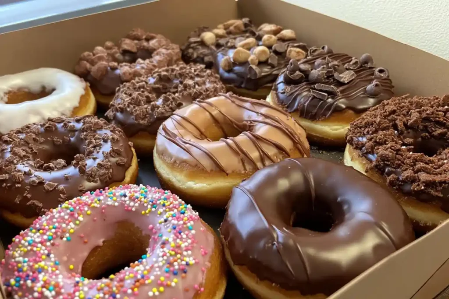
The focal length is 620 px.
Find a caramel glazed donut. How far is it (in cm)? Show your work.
Position in the image: (223, 146)
Opposite edges: (154, 167), (297, 124)
Size in pixels = √((297 − 154)² + (167 − 124)²) = 149 px
Real size ≈ 8.5 cm
Depth = focal length × real size / size in pixels = 620 × 8.5 / 149 = 35.4 cm
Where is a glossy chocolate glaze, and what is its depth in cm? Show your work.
Position in the image: (309, 247)
Opposite edges: (221, 225), (411, 226)
Size in pixels = √((411 − 221)² + (226 − 225)²) = 190 px
Real size ≈ 9.1 cm
Depth = focal length × real size / size in pixels = 620 × 9.1 / 190 = 29.7 cm
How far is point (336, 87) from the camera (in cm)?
39.5
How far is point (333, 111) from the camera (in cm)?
38.8
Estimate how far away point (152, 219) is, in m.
0.31
